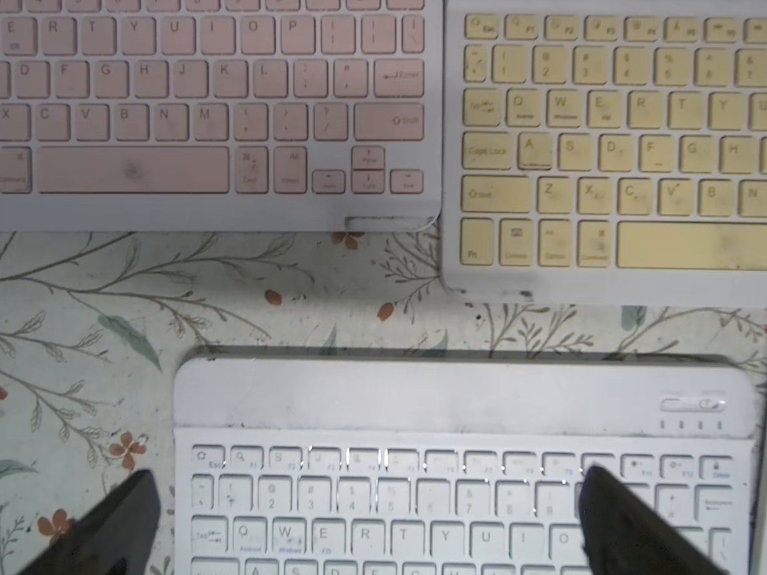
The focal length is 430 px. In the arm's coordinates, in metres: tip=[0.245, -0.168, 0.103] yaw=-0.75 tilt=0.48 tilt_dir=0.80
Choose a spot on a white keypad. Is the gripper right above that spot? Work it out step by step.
White keypad: at (464, 526)
Going straight down, the gripper lands at: (363, 374)
Error right in the picture ≈ 0.044 m
Error up in the picture ≈ -0.063 m
Picture right, in the arm's axes = (cos(yaw), sin(yaw)) = (cos(-0.75), sin(-0.75)) = (0.732, -0.682)
Picture up, in the arm's axes = (-sin(yaw), cos(yaw)) = (0.682, 0.732)
Move = error right × picture right + error up × picture up = 0.044 × (0.732, -0.682) + (-0.063) × (0.682, 0.732) = (-0.011, -0.076) m
Target = tip + move = (0.245, -0.168) + (-0.011, -0.076) = (0.234, -0.244) m
Distance to move = √((-0.011)² + (-0.076)²) = 0.077 m
Lined up (within 0.02 m)? 0.077 ≥ 0.02, so no
